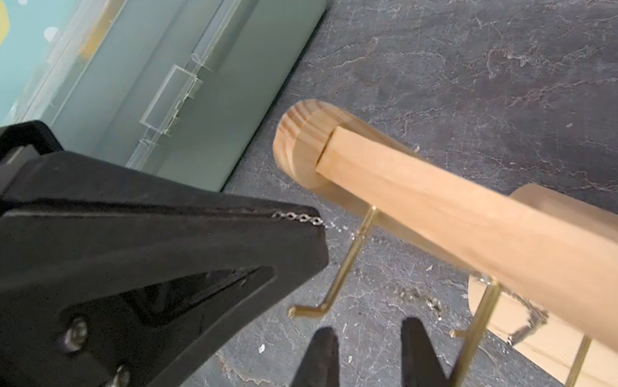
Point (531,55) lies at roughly 10.8 inches from the camera.
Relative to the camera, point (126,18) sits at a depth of 16.6 inches.
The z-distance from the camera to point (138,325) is 5.1 inches.
